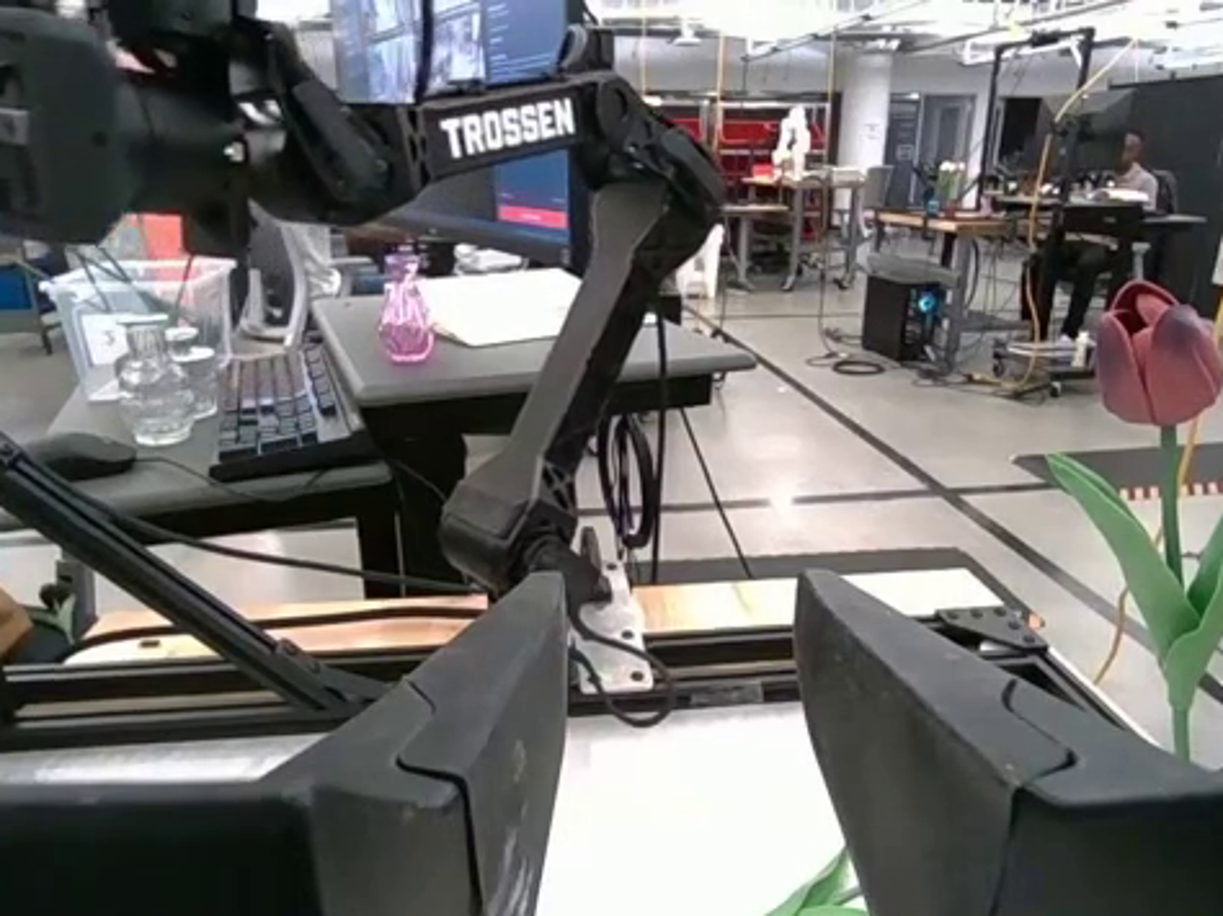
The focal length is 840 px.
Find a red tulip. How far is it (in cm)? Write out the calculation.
Position in the image: (1162, 372)
Opposite edges: (1161, 287), (1161, 424)
Span in the image = 424 − 287 = 137 px
True span ≈ 4.3 cm
Distance = focal length × true span / span in the image = 840 × 4.3 / 137 = 26.4 cm
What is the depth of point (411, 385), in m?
0.853
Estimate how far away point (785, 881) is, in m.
0.444
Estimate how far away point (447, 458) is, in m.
0.879
